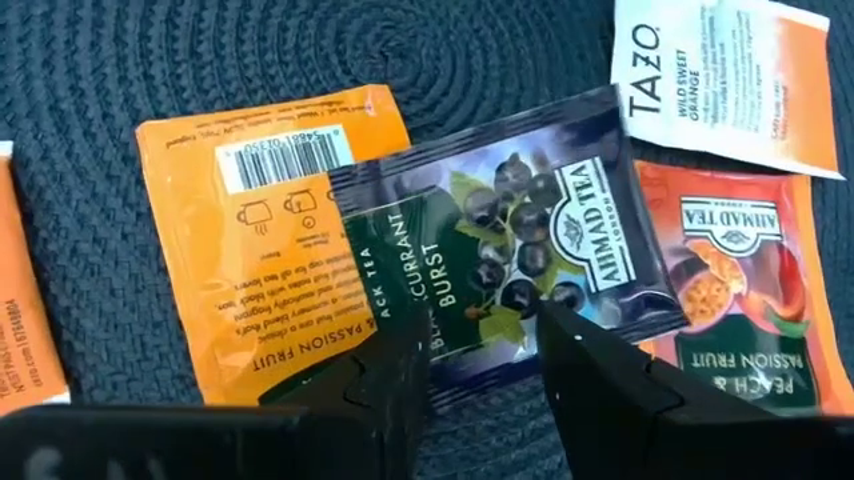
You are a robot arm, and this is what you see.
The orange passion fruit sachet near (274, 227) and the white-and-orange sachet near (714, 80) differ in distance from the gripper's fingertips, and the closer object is the orange passion fruit sachet.
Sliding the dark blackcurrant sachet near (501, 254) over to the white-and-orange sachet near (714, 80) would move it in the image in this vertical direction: up.
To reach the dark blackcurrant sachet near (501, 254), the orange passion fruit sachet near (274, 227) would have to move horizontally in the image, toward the right.
